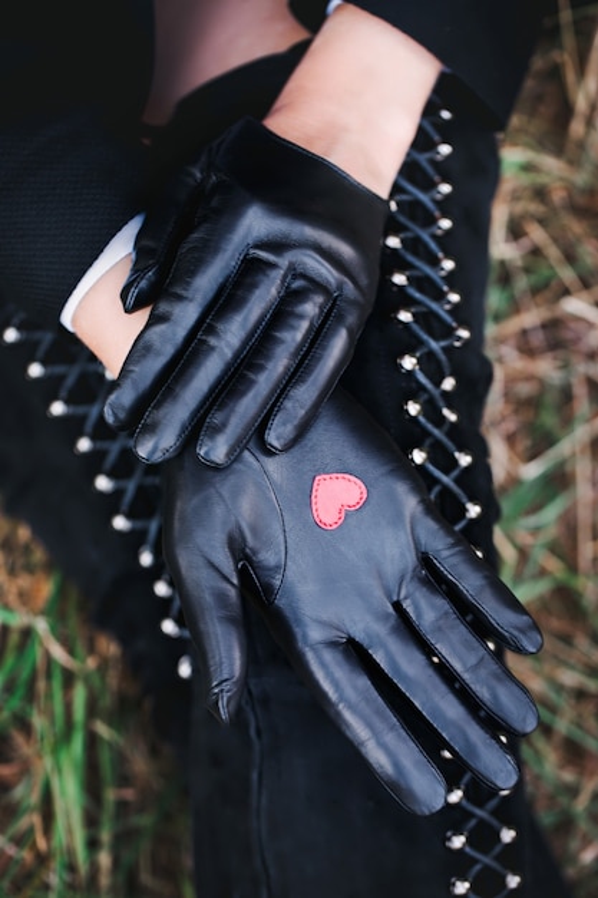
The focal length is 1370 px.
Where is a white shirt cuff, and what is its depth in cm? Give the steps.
Location: (102, 267)
Endpoints: (60, 323), (142, 215)
Size in pixels = √((142 - 60)² + (323 - 215)²) = 136 px
True size ≈ 5.5 cm
Depth = focal length × true size / size in pixels = 1370 × 5.5 / 136 = 55.4 cm
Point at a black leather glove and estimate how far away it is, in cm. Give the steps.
Location: (353, 597)
Endpoints: (187, 448), (516, 769)
Size in pixels = √((516 - 187)² + (769 - 448)²) = 460 px
True size ≈ 17.9 cm
Depth = focal length × true size / size in pixels = 1370 × 17.9 / 460 = 53.3 cm
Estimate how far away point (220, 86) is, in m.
0.605
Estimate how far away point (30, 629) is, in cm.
77.1
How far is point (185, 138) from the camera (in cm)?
60.3
